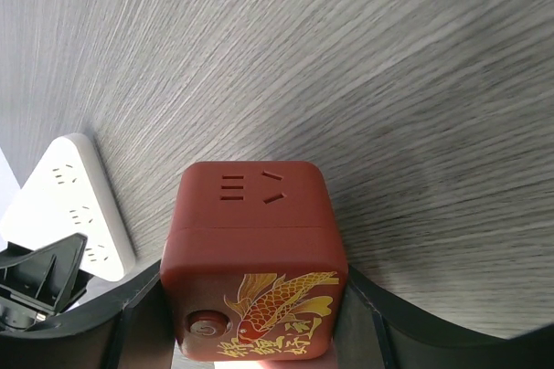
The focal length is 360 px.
What depth does the camera see the white adapter at <65, 200> at in mm? Roughly 342 mm from the viewpoint.
For alignment with the white adapter at <65, 200>, would you move the gripper left or right? It's left for the white adapter at <65, 200>.
